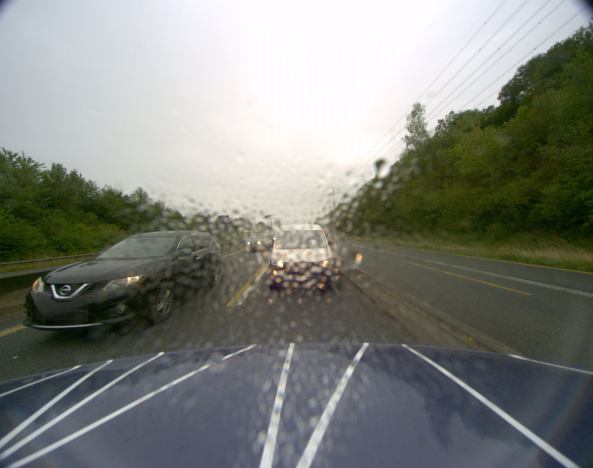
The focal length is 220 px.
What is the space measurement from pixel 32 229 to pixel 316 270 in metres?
35.3

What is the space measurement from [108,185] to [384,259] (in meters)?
54.3

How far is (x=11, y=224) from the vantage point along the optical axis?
2136cm

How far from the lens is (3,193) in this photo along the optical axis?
22.7 metres

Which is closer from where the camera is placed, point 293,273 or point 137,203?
point 293,273

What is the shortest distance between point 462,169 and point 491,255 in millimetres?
11754

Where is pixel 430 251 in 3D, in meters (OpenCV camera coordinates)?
(8.92, 1.17, 14.70)

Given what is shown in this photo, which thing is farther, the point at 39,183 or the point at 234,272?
the point at 39,183

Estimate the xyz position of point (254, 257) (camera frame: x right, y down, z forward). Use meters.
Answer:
(-2.95, 1.61, 15.05)

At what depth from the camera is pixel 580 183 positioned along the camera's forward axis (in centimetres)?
987

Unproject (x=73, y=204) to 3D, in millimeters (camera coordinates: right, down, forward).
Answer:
(-34778, -4629, 33353)

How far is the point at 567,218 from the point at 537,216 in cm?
100

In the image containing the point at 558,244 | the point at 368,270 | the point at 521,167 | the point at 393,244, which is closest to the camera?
the point at 368,270

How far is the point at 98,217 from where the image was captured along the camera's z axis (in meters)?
35.7

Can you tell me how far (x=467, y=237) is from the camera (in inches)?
631

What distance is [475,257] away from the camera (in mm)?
11346

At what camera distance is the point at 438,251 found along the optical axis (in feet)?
46.9

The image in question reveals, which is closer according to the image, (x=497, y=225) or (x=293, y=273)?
(x=293, y=273)

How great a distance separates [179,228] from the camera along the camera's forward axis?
62.4 metres

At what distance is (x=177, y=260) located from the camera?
4.43 metres

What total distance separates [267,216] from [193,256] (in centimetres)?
5637

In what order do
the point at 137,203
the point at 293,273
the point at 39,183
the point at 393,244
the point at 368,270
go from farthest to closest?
1. the point at 137,203
2. the point at 39,183
3. the point at 393,244
4. the point at 368,270
5. the point at 293,273

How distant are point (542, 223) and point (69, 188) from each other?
5120 centimetres
